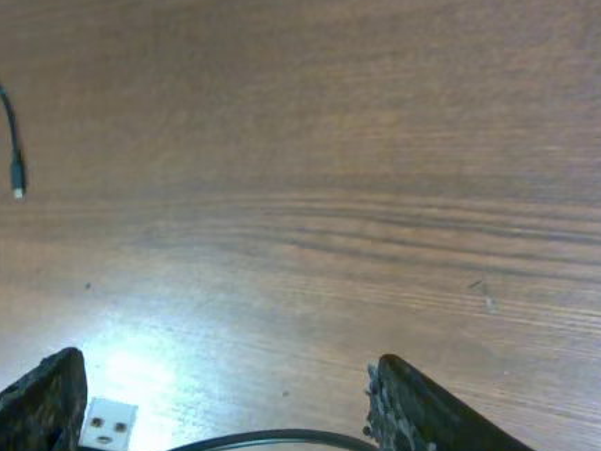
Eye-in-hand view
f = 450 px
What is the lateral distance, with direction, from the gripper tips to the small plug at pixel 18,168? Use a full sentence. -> The lateral offset of the small plug at pixel 18,168 from the gripper fingertips is 19.2 cm left.
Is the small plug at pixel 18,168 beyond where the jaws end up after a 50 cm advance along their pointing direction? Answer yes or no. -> No
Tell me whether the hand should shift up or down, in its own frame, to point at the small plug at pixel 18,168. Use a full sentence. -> For pointing at the small plug at pixel 18,168, the required vertical shift in the gripper's frame is down.
